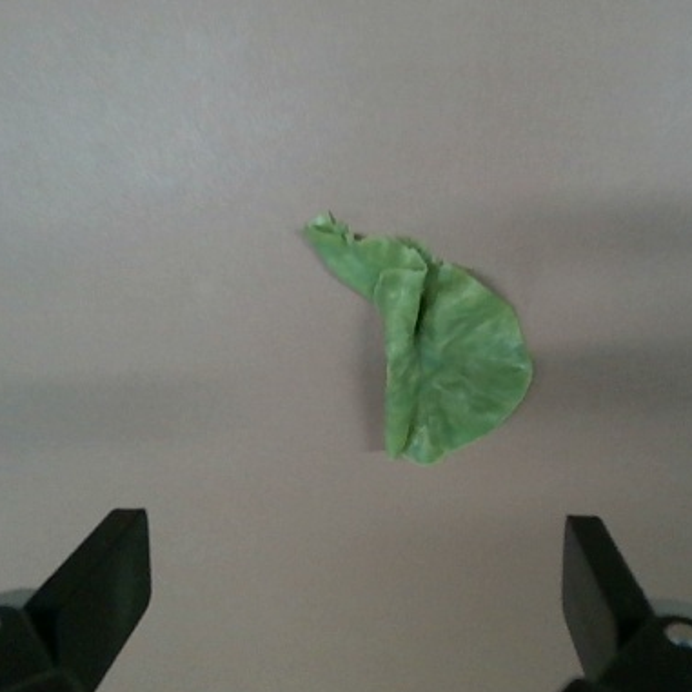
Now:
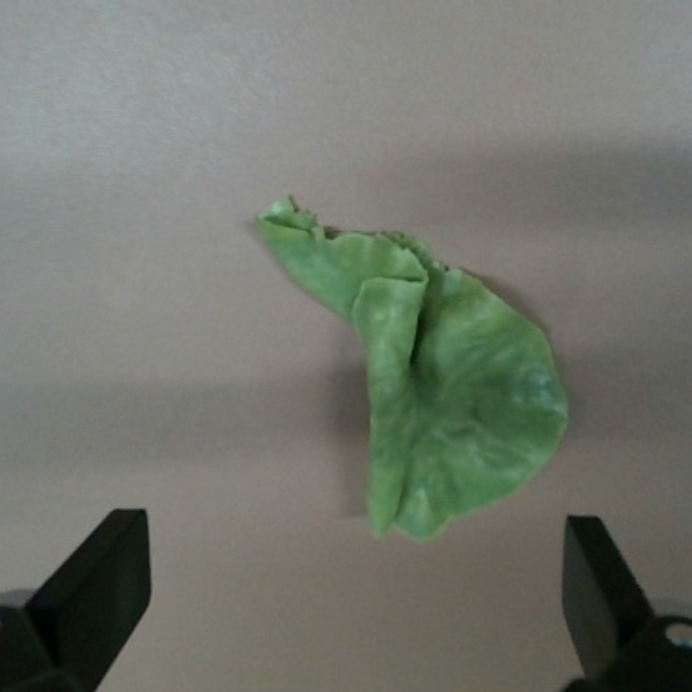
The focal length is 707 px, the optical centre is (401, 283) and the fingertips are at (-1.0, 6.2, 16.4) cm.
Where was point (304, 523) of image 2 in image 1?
[336, 454]
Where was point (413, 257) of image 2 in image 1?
[417, 254]
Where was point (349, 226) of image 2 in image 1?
[372, 231]
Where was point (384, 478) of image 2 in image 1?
[396, 414]
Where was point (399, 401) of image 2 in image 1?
[407, 357]
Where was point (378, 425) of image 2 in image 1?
[392, 374]
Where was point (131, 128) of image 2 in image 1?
[217, 164]
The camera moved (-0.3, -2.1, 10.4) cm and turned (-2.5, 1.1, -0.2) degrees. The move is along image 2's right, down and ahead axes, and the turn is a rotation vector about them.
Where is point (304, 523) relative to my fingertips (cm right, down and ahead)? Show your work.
Match in image 1: (336, 454)
Lens distortion: small
Without the rotation = (336, 454) rotated by (2.5, -1.1, 0.2) degrees = (322, 422)
Parallax in y = 422 − 523 = -101 px
Pixels from centre = 422 − 283 = 139 px
Depth = (focal length × move down − pixels from centre × move ahead) / parallax = (707 × (-2.1) − 139 × 10.4) / (-101) = (-1484.7 − 1445.6) / (-101) = -2930.3 / (-101) = 29.0 cm
Right of the camera = (x − centre x) × depth / focal length = (304 − 401) × 29.0 / 707 = -4.0 cm
Down from the camera = (y − centre y) × depth / focal length = (523 − 283) × 29.0 / 707 = 9.8 cm
From the fingertips = (right, down, depth) − fingertips = (-4.0, 9.8, 29.0) − (-1.0, 6.2, 16.4) = (-3.0, 3.6, 12.6) cm
Between the fingers? no
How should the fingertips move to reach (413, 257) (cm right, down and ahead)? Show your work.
Match in image 1: (417, 254)
Lens distortion: small
Without the rotation = (417, 254) rotated by (2.5, -1.1, 0.2) degrees = (404, 223)
Parallax in y = 223 − 257 = -34 px
Pixels from centre = 223 − 283 = -60 px
Depth = (focal length × move down − pixels from centre × move ahead) / parallax = (707 × (-2.1) − (-60) × 10.4) / (-34) = (-1484.7 − (-624)) / (-34) = -860.7 / (-34) = 25.3 cm
Right of the camera = (x − centre x) × depth / focal length = (413 − 401) × 25.3 / 707 = 0.4 cm
Down from the camera = (y − centre y) × depth / focal length = (257 − 283) × 25.3 / 707 = -0.9 cm
From the fingertips = (right, down, depth) − fingertips = (0.4, -0.9, 25.3) − (-1.0, 6.2, 16.4) = (1.4, -7.1, 8.9) cm
Between the fingers? no
